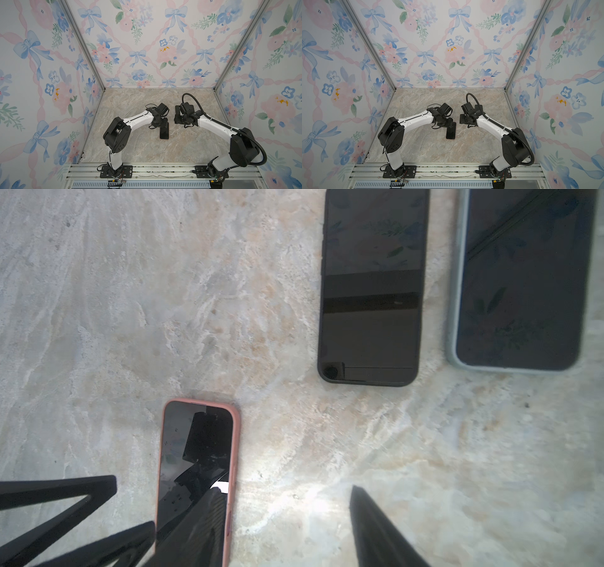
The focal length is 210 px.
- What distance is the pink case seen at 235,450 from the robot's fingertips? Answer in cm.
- The pink case seen at 235,450 is 10.3 cm away.
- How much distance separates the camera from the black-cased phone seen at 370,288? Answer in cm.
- Maybe 15.9 cm.
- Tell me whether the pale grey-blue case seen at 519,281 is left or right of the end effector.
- Right.
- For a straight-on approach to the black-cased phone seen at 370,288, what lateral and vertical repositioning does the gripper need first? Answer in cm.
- The move is 6.6 cm to the right and 7.3 cm up.
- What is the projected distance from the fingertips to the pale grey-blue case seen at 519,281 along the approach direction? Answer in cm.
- Roughly 8.8 cm ahead of the tips.
